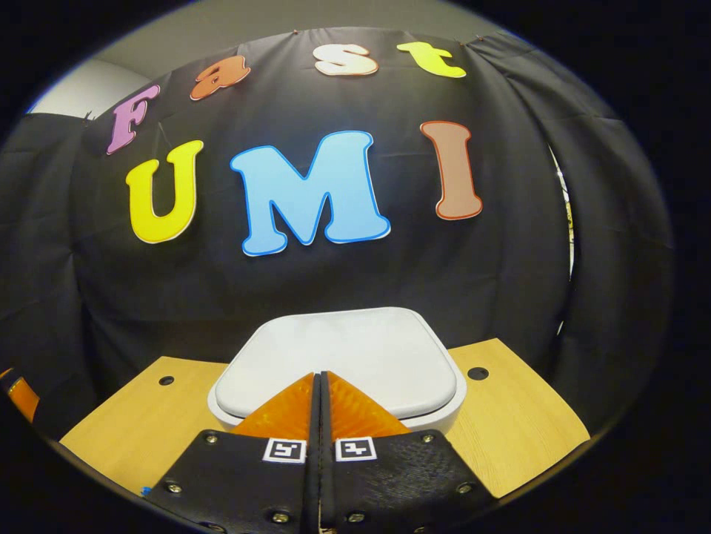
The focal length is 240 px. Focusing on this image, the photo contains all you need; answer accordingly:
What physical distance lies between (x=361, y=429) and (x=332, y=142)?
22.70 inches

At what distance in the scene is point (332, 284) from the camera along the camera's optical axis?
569 millimetres

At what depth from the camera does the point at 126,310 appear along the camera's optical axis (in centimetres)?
50.7

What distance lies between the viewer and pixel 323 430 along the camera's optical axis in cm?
8.0

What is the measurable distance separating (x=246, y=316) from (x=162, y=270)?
0.977ft

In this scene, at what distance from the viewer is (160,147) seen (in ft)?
1.420

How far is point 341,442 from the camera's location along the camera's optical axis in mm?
66

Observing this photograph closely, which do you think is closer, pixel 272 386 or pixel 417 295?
pixel 272 386

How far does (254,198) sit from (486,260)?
640 mm

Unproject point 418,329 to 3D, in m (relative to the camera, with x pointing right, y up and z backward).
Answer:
(0.070, -0.076, -0.245)

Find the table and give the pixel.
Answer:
(510, 423)

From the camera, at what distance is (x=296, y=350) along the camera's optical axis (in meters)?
0.213

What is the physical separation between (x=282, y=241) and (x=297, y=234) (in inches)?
1.57

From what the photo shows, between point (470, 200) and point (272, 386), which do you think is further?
point (470, 200)

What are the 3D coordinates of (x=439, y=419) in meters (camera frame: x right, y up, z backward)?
(0.060, -0.111, -0.118)

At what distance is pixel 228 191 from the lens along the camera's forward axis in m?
0.492

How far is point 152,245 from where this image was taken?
487 millimetres

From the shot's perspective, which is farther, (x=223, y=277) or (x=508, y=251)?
(x=508, y=251)
